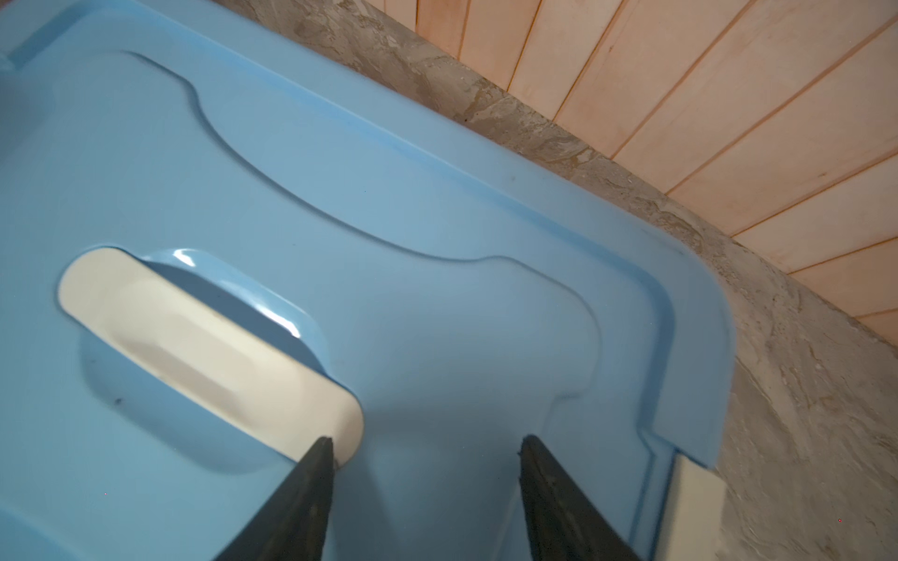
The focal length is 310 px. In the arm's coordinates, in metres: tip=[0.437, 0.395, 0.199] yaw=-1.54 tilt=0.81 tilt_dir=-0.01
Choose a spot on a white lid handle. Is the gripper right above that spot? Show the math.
White lid handle: pixel (208, 359)
Going straight down, the gripper lands at: (423, 451)
Offset right in the picture ≈ -0.069 m
Offset up in the picture ≈ 0.026 m
Picture right, in the arm's axes = (cos(yaw), sin(yaw)) = (cos(-1.54), sin(-1.54)) = (0.031, -1.000)
Picture up, in the arm's axes = (-sin(yaw), cos(yaw)) = (1.000, 0.031)
Move = offset right × picture right + offset up × picture up = -0.069 × (0.031, -1.000) + 0.026 × (1.000, 0.031) = (0.024, 0.070) m
Goal = tip + move = (0.437, 0.395) + (0.024, 0.070) = (0.461, 0.465) m
Length of the move = √(0.024² + 0.070²) = 0.074 m
Lined up (within 0.02 m)? 0.074 ≥ 0.02, so no
